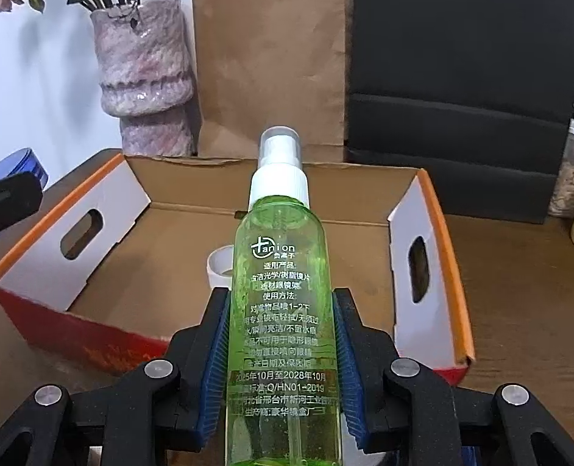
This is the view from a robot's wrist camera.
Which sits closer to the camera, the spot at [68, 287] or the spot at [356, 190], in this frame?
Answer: The spot at [68, 287] sits closer.
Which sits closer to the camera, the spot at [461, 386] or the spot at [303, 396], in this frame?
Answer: The spot at [303, 396] sits closer.
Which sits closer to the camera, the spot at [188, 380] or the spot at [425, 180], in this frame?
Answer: The spot at [188, 380] sits closer.
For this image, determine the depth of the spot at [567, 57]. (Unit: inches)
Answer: Depth: 10.5 in.
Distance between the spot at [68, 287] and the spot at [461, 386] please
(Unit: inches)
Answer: Around 12.7 in.
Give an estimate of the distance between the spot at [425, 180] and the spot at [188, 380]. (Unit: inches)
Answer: Estimated: 11.5 in.
